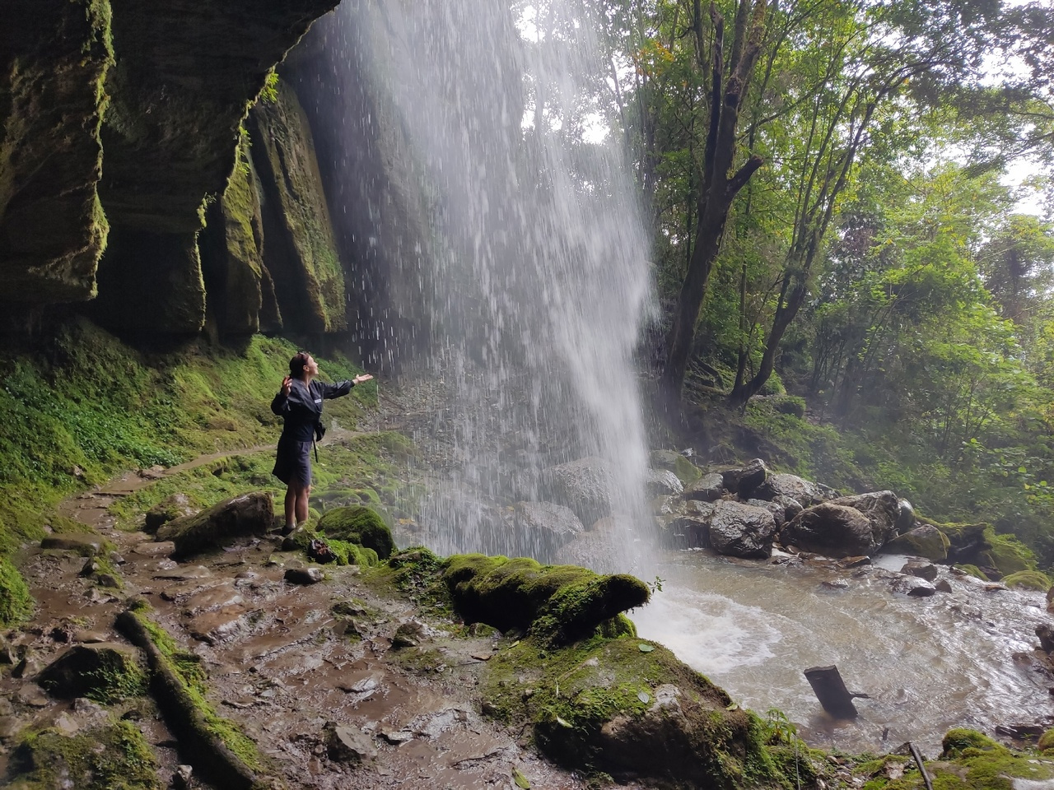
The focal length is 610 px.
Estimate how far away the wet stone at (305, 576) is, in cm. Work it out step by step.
Edges: (284, 576), (322, 575)
Actual span: about 31.0 cm
Apparent span = sqrt((322 - 284)^2 + (576 - 575)^2) = 38 px
Depth = focal length * actual span / apparent span = 610 * 31.0 / 38 = 497.6 cm
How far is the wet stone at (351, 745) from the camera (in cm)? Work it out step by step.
Edges: (326, 748), (376, 748)
Actual span: about 22.7 cm
Apparent span = 376 - 326 = 50 px
Depth = focal length * actual span / apparent span = 610 * 22.7 / 50 = 276.9 cm
